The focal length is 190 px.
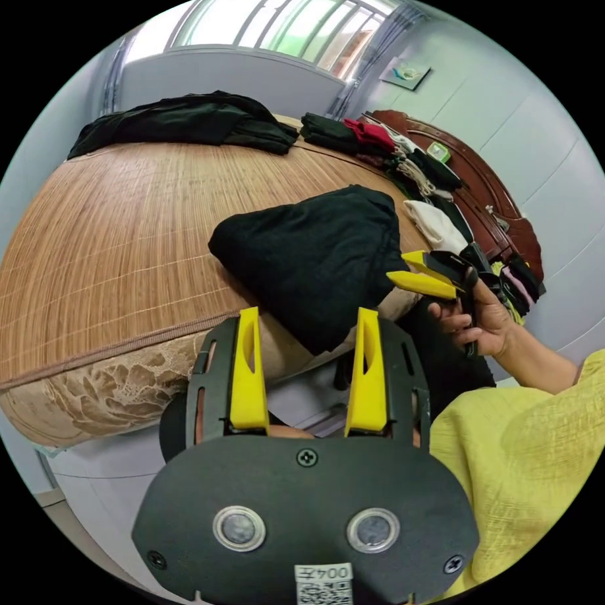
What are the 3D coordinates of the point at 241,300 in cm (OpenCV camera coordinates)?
(-9.9, -0.4, 29.3)

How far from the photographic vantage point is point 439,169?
911 millimetres

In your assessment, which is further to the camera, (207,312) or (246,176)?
(246,176)

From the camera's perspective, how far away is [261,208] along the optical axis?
0.43 metres

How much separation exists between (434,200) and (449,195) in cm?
25.9

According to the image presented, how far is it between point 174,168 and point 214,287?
0.49 meters

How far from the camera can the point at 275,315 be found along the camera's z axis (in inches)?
11.21

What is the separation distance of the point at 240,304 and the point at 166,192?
0.39 meters

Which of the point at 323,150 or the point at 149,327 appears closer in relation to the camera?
the point at 149,327

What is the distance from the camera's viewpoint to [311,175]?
0.66 meters

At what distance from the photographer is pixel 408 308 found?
0.53 m

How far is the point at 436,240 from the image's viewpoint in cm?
73.5

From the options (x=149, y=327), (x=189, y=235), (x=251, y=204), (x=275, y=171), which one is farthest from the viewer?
(x=275, y=171)

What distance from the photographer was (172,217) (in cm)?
32.4

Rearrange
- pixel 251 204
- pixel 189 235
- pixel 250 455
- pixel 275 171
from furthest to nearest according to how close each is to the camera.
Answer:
pixel 275 171
pixel 251 204
pixel 189 235
pixel 250 455

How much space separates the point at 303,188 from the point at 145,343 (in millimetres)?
623

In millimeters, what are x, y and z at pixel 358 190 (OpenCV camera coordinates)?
(211, -433, 622)

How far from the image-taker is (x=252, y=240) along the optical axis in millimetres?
274

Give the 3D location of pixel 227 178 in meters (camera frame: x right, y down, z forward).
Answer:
(-0.222, -0.371, 0.457)

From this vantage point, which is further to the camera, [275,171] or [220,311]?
[275,171]

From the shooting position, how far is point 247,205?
41.8 cm

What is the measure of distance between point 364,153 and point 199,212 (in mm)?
1421

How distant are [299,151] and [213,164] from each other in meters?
0.53
